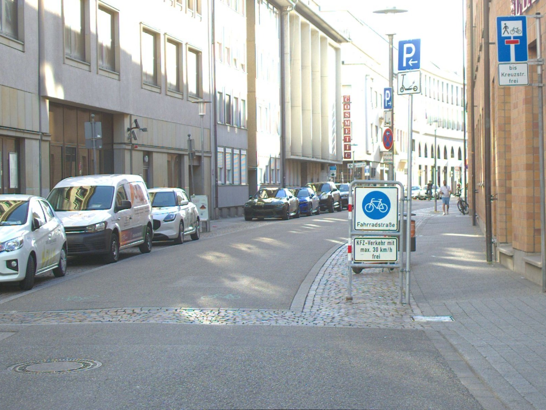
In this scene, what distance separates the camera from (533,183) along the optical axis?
59.3ft

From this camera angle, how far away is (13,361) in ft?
32.9

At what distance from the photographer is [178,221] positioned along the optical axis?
1173 inches

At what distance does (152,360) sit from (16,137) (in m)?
19.3

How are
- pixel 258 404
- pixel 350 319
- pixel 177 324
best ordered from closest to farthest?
pixel 258 404 → pixel 177 324 → pixel 350 319

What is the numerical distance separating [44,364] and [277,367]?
6.55 feet

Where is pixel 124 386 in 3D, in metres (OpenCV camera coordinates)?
(-1.13, 1.36, 8.84)

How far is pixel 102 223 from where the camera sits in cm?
2326

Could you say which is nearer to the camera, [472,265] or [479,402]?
[479,402]

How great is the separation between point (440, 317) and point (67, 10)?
2042 centimetres

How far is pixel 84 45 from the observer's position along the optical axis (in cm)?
3359

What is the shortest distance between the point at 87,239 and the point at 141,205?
2.47 meters

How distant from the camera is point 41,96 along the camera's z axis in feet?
98.8

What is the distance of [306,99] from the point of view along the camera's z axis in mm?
70499

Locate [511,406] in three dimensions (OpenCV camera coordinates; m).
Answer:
(1.70, 1.42, 8.35)

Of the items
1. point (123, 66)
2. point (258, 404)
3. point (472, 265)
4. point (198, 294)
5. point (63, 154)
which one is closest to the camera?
point (258, 404)

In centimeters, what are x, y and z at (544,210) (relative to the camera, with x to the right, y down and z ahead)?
(419, 8, 1799)

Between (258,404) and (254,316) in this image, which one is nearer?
(258,404)

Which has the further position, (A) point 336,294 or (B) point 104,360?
(A) point 336,294

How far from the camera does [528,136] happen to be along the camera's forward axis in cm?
1880

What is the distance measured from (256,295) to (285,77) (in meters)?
49.2

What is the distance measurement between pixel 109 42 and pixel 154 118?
19.0 ft

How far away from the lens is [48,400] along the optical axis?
824 cm
